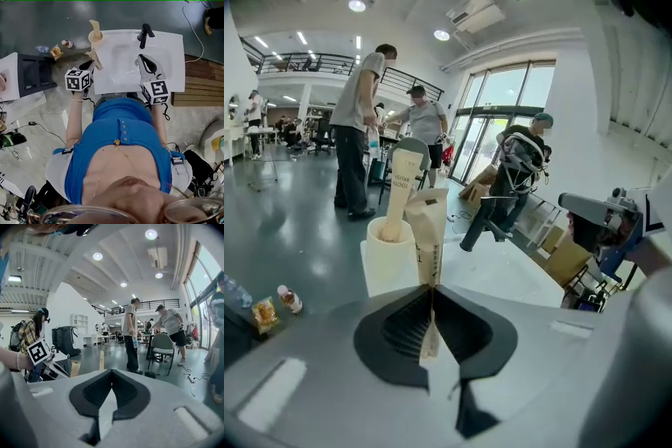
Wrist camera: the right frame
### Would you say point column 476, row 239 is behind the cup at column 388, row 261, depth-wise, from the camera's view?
Yes.

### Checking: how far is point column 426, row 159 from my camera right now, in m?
Estimated at 1.263 m.

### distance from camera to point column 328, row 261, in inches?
About 24.3 in.

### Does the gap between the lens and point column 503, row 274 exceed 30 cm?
Yes.

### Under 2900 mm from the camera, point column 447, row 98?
No.

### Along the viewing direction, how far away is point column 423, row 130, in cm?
That's 159.3 cm.

